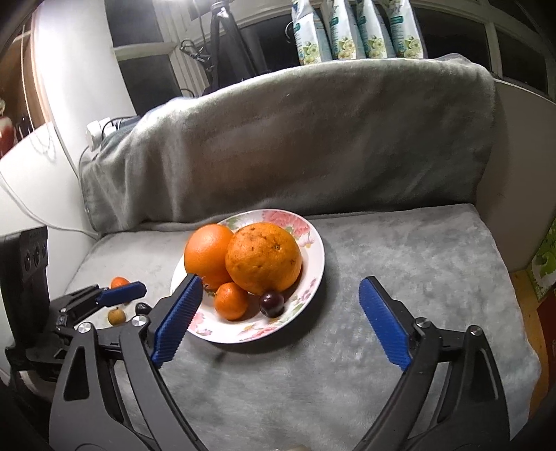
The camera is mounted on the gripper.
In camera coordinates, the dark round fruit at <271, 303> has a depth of 169 millimetres.
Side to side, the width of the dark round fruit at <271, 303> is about 21 millimetres.
